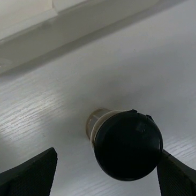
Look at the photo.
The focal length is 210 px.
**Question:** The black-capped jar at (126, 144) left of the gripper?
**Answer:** No.

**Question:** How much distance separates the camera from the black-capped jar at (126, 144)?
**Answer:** 11.8 cm.

